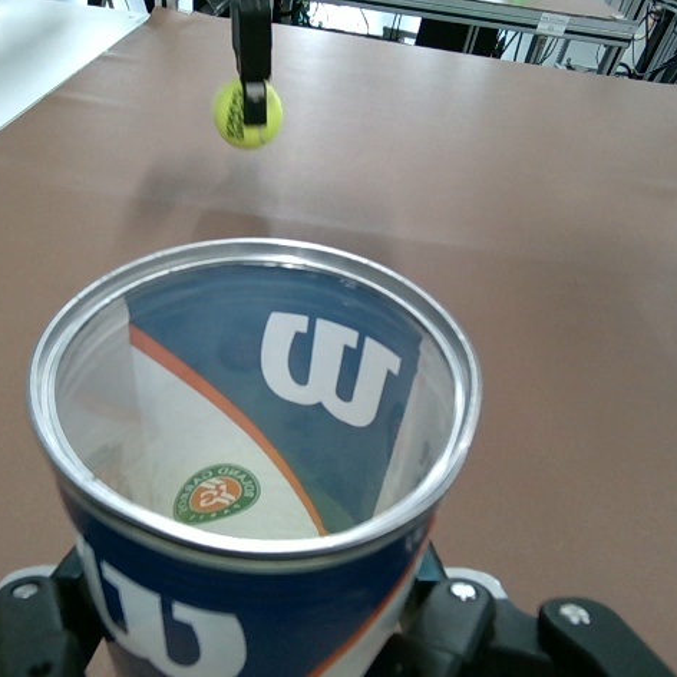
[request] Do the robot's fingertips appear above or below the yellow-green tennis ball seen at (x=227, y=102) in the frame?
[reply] below
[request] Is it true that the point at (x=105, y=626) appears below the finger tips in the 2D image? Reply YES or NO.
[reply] YES
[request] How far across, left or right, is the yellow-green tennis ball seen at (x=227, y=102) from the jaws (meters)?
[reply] left: 0.047
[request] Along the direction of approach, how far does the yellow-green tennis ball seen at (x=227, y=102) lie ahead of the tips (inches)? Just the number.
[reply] 13.0
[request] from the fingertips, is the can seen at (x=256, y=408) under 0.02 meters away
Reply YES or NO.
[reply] NO
